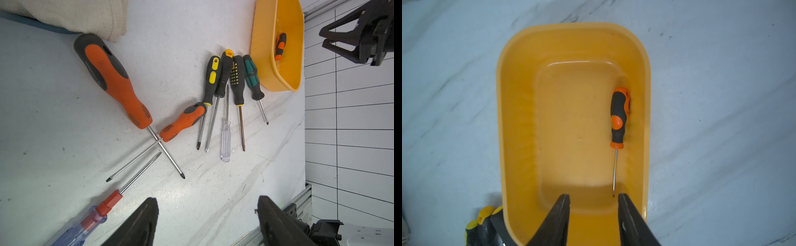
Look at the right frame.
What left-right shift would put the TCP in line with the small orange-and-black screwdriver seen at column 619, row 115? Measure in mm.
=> 30 millimeters to the right
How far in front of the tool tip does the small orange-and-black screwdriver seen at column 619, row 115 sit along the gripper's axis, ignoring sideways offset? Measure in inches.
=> 3.9 inches
